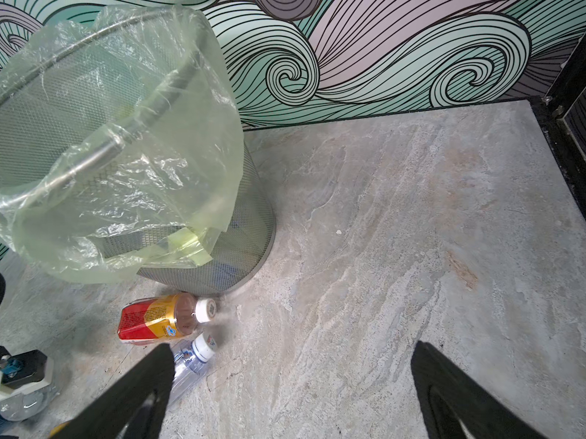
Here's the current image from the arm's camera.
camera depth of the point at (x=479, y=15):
39.3 centimetres
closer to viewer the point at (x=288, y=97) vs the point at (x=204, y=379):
The point at (x=204, y=379)
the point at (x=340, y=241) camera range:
39.9 centimetres
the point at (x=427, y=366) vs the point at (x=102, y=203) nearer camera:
The point at (x=427, y=366)
